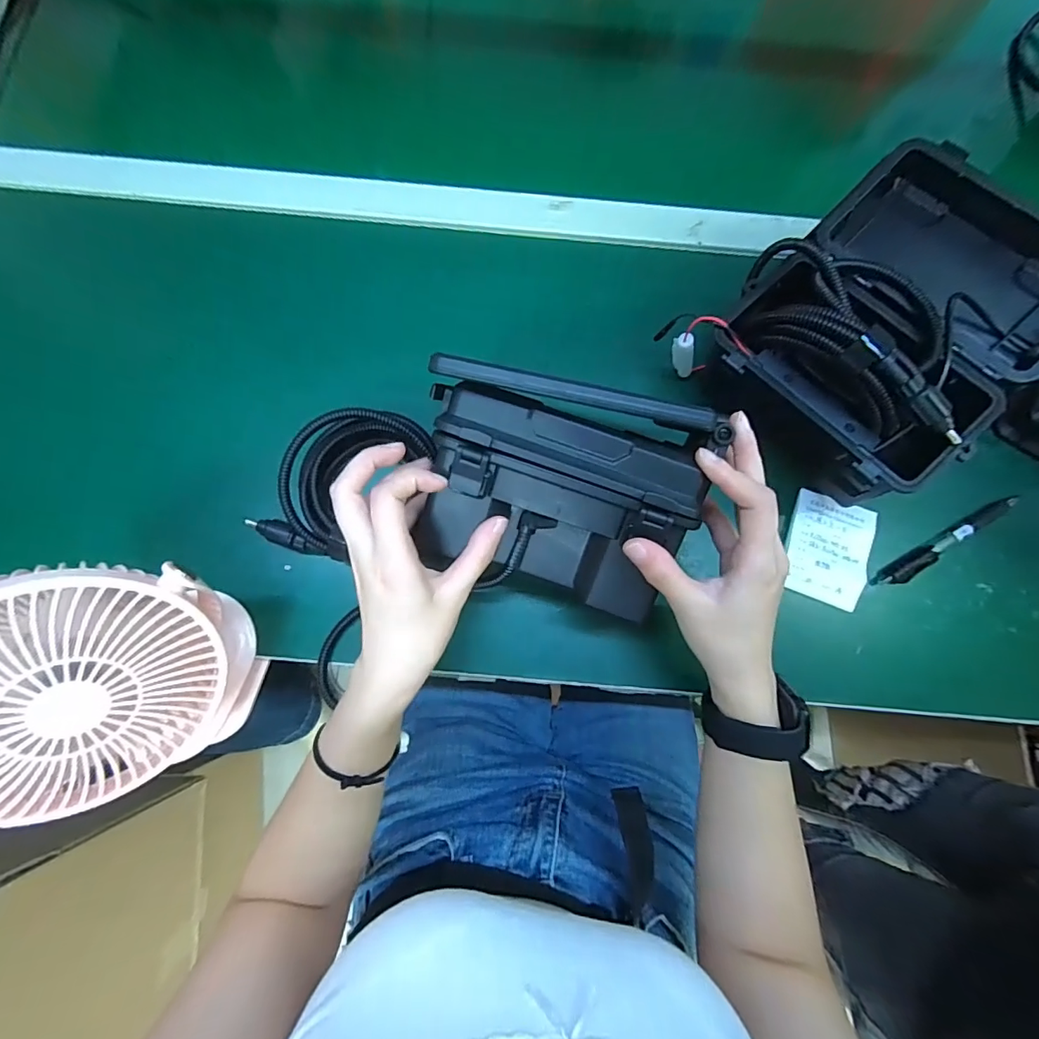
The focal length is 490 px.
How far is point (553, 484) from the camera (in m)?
0.284
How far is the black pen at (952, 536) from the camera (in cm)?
40.7
